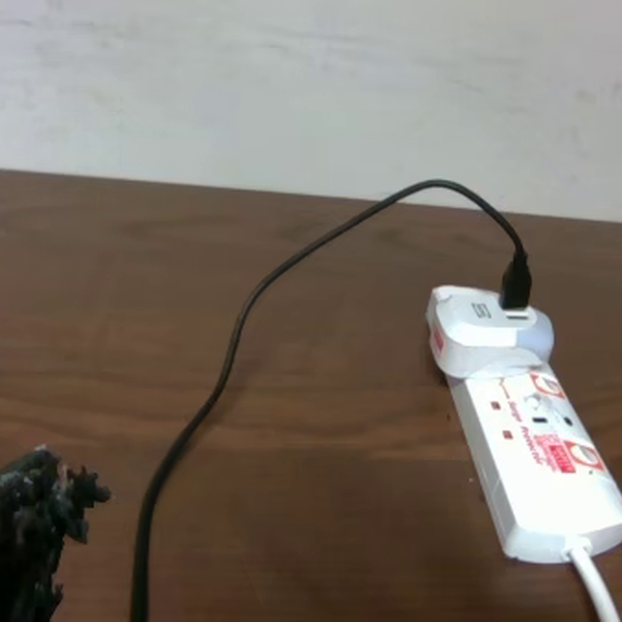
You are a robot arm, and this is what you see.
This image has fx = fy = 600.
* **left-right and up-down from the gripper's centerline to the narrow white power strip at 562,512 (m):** right: 0.096, down: 0.139
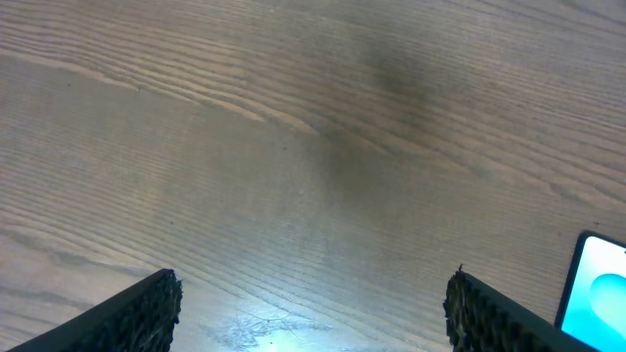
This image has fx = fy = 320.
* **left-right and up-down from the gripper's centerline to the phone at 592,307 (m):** right: 0.254, down: 0.163
